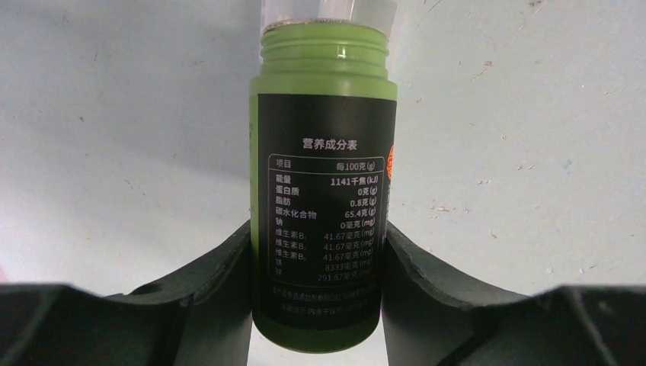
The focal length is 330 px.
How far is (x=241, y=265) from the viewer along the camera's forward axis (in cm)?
9.6

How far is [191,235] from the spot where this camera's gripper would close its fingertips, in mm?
158

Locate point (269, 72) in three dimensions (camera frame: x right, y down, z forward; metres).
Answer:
(-0.017, -0.033, 0.096)

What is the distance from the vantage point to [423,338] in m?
0.072

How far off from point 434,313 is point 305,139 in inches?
2.09

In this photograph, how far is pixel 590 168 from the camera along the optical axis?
140mm

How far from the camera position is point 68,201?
30.8 cm

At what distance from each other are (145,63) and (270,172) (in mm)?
157

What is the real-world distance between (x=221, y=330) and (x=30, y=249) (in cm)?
45.6

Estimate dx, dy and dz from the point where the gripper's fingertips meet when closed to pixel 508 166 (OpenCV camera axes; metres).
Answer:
(0.087, -0.027, 0.003)

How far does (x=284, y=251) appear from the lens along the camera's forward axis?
0.098 meters

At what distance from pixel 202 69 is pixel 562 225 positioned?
0.675 ft

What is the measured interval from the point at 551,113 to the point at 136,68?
8.98 inches

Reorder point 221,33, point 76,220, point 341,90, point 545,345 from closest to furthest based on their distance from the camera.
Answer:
1. point 545,345
2. point 341,90
3. point 221,33
4. point 76,220

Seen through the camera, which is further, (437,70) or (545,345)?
(437,70)

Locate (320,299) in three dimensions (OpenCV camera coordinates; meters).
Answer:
(-0.002, 0.035, 0.099)

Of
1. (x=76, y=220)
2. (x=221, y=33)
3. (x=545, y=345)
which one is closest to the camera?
(x=545, y=345)

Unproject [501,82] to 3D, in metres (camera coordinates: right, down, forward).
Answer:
(0.074, -0.043, 0.138)

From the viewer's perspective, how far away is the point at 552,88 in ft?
0.433

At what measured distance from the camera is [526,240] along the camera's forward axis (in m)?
0.166

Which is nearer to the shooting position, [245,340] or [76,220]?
[245,340]

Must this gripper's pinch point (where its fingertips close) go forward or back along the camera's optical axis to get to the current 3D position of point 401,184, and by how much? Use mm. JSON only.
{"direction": "forward", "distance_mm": 27}

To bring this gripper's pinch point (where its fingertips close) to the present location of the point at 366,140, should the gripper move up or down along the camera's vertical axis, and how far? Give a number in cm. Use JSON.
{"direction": "up", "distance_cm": 3.1}

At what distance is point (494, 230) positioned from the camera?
0.169 m

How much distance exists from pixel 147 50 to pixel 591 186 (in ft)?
0.801

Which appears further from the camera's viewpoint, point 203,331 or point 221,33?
point 221,33

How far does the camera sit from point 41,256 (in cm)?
38.7
